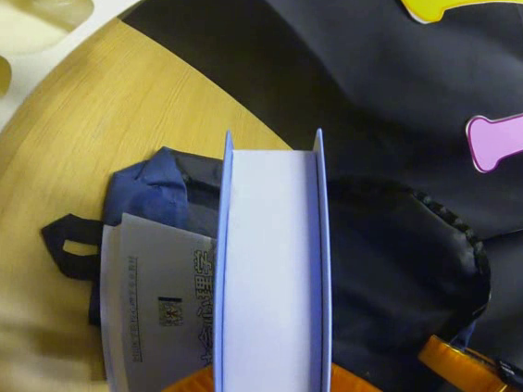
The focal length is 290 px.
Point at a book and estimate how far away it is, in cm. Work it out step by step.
Position in the image: (273, 309)
Edges: (214, 324), (330, 324)
Size in the image = 330 - 214 = 116 px
True size ≈ 4.4 cm
Distance from the camera = focal length * true size / size in the image = 290 * 4.4 / 116 = 11.0 cm
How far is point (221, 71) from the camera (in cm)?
38.6
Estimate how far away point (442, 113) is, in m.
0.380
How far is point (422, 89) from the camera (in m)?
0.351
